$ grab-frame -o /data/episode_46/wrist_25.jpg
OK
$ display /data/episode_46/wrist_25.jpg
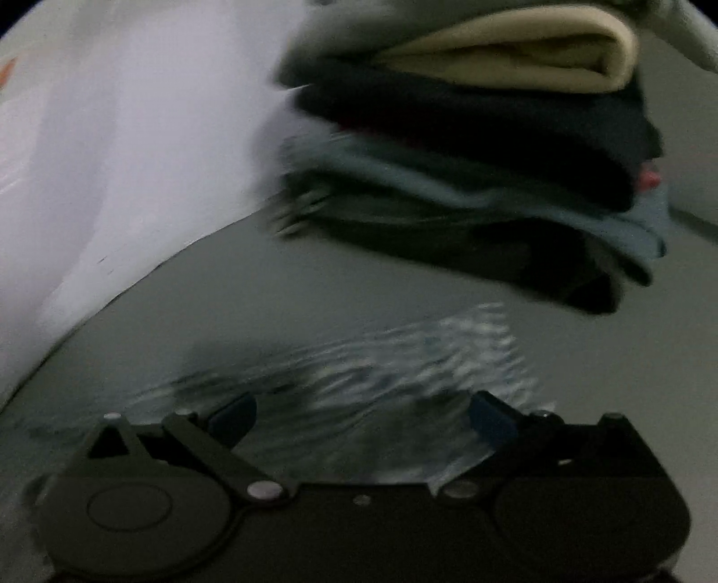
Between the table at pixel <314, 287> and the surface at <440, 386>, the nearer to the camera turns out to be the surface at <440, 386>.
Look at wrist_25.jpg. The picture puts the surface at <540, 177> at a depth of 153 mm.
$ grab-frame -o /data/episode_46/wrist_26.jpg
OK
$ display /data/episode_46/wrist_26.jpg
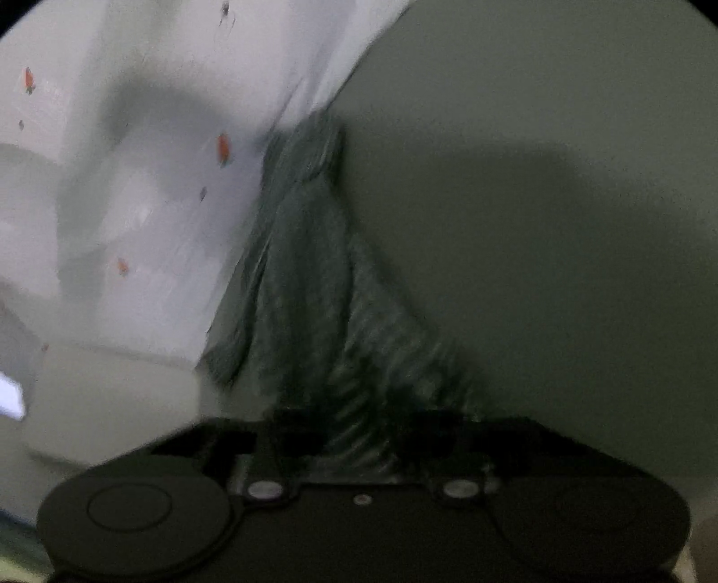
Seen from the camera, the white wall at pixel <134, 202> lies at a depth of 580 mm.
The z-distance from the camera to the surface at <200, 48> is 374 mm.
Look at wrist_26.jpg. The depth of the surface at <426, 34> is 329 mm.
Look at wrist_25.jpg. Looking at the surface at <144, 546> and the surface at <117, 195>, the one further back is the surface at <117, 195>.
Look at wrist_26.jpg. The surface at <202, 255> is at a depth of 743 mm.
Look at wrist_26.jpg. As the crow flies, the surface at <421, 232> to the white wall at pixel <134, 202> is 662 mm.
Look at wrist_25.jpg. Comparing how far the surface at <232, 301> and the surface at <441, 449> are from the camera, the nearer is the surface at <441, 449>.
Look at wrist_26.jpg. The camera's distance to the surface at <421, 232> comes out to 260 mm.
